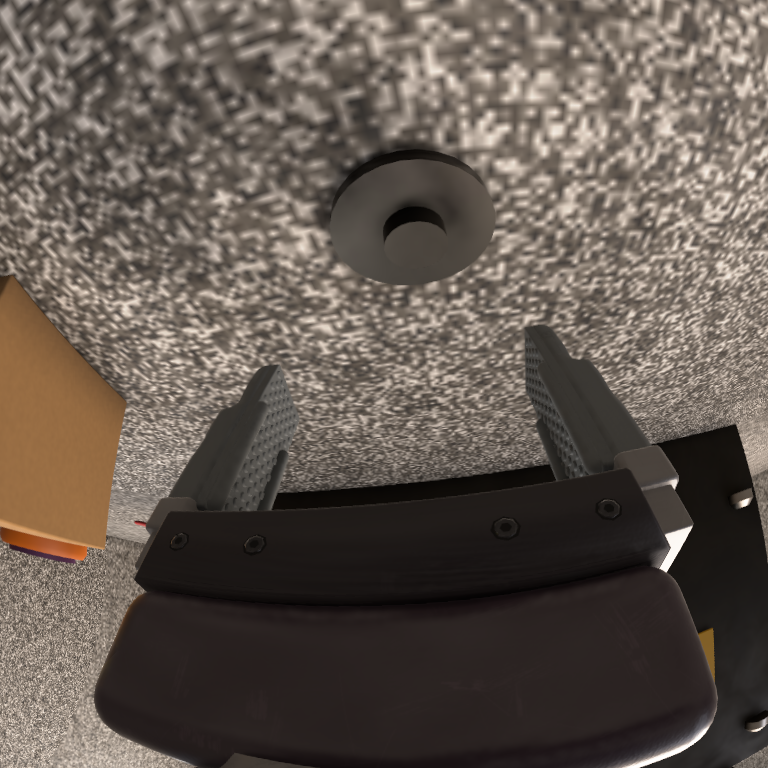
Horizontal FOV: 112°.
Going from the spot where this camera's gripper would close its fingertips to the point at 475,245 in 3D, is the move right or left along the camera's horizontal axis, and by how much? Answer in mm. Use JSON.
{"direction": "right", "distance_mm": 33}

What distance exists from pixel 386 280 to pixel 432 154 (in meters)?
0.068

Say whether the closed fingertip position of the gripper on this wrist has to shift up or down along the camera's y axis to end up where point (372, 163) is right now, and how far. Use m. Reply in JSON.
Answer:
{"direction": "up", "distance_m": 0.079}

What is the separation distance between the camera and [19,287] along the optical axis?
15.5 centimetres

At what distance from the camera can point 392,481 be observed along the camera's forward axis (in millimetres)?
569

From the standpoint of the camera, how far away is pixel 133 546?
6.469ft

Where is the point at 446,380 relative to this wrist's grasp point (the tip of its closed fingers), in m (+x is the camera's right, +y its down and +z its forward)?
(0.039, 0.001, 0.141)

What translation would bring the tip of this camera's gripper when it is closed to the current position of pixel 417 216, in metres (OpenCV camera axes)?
(0.005, -0.061, -0.012)

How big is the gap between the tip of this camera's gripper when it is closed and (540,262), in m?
0.098

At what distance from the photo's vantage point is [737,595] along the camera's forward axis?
0.378 meters

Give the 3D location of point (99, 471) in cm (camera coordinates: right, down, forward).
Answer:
(-22.0, 6.8, 24.5)

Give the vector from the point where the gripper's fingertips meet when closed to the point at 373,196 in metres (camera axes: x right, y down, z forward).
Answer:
(-0.012, -0.069, -0.014)

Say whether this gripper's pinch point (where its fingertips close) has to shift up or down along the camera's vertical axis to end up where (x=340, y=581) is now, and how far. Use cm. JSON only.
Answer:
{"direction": "down", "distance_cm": 3.3}

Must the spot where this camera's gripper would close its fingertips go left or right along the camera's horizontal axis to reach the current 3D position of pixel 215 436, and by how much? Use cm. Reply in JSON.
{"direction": "left", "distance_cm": 6.1}

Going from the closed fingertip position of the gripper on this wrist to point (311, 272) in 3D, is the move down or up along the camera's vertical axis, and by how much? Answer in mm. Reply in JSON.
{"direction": "up", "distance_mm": 51}

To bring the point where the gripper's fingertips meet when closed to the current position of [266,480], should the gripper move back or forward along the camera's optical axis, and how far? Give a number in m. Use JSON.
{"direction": "back", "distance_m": 0.027}

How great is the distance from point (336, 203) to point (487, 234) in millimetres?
66

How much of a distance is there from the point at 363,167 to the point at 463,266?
0.223 ft

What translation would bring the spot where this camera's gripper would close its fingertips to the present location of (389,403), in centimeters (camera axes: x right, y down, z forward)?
(-0.3, 1.9, 17.2)

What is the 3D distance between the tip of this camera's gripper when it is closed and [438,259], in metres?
0.051
